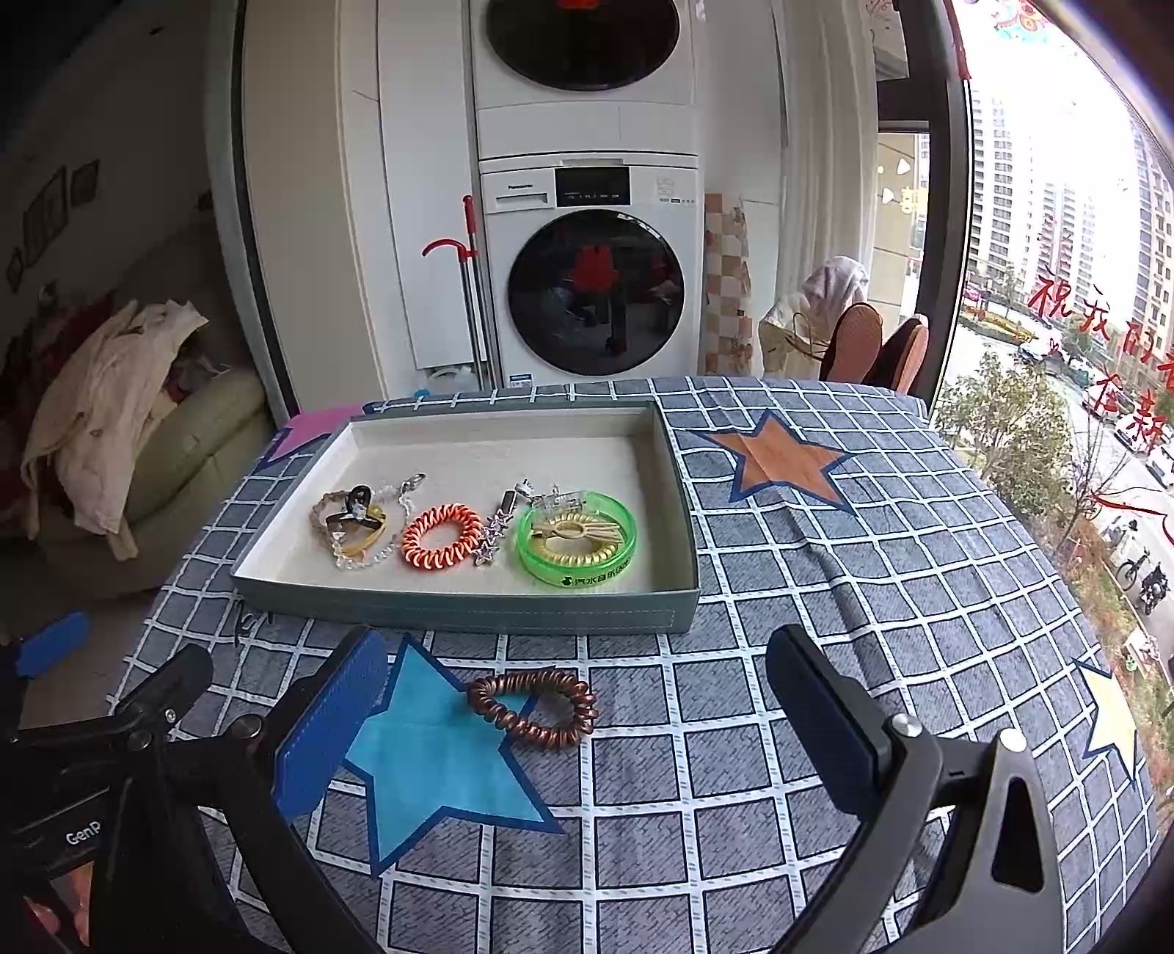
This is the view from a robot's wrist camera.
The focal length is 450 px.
> Which of the orange star seen at (772, 455) or the blue star seen at (430, 759) does not have the other one to its left, from the camera's view?
Options: the orange star | the blue star
the blue star
> If the picture were flipped upside down, would the blue star seen at (430, 759) be above the orange star seen at (772, 455)?
Options: no | yes
yes
> If the image is revealed gradually from the bottom up, which of the orange spiral coil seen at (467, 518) or the blue star seen at (430, 759) appears first?
Options: the blue star | the orange spiral coil
the blue star
> Suppose one were moved onto the camera's line of sight to the other, both keeping their distances. Which of the orange star seen at (772, 455) or the blue star seen at (430, 759) would do the blocking?
Options: the orange star | the blue star
the blue star
> Does nudging the orange spiral coil on its left side, as the camera sees it, move it farther or closer, relative to the orange star seen at (772, 455)?
Options: closer | farther
closer
